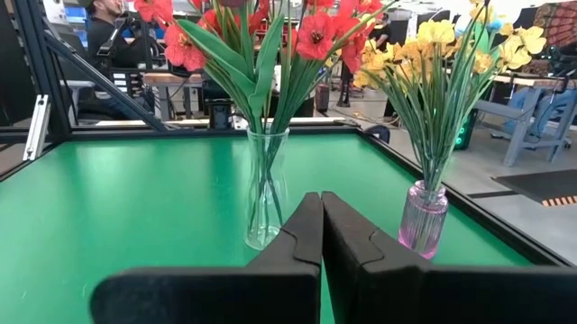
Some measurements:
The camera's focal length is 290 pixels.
Q1. Does the surface at (x=133, y=89) appear closer to the camera than the surface at (x=264, y=41) in this picture? Answer in JSON.
A1. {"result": false}

Q2. Does the surface at (x=215, y=112) appear closer to the camera than the surface at (x=41, y=265) in this picture? Answer in JSON.
A2. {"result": false}

Q3. Does the surface at (x=84, y=135) appear closer to the camera than the surface at (x=110, y=237) in this picture? Answer in JSON.
A3. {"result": false}

Q4. distance from camera to the surface at (x=450, y=133)? In mm, please. Answer in JSON.
A4. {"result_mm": 322}

Q5. So how far is the surface at (x=450, y=133) from the surface at (x=110, y=237)? In mm, please. Answer in JSON.
A5. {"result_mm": 422}

